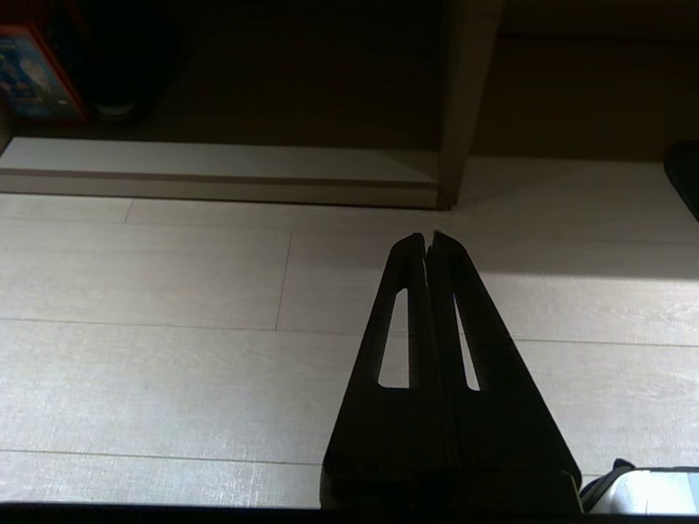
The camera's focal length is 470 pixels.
the spot at column 65, row 154 z-depth: 89 cm
the spot at column 298, row 123 depth value: 90 cm
depth of the spot at column 254, row 100: 93 cm
depth order the spot at column 616, row 146 vs the spot at column 326, row 348 - farther: the spot at column 616, row 146
depth of the spot at column 393, row 36: 100 cm
